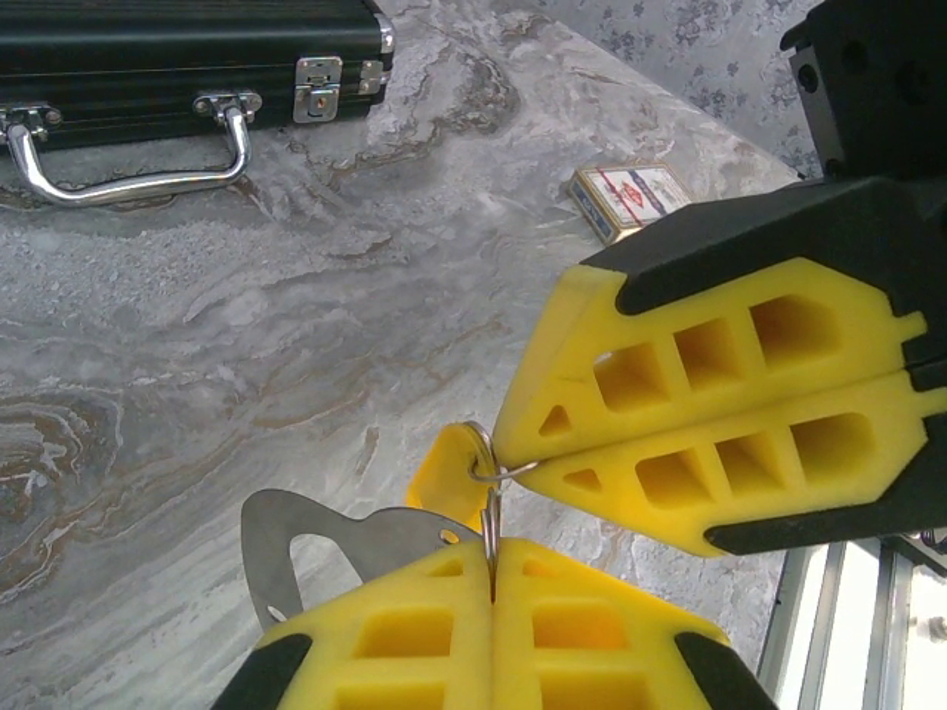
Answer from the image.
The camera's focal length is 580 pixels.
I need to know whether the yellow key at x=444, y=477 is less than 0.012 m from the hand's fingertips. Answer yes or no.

No.

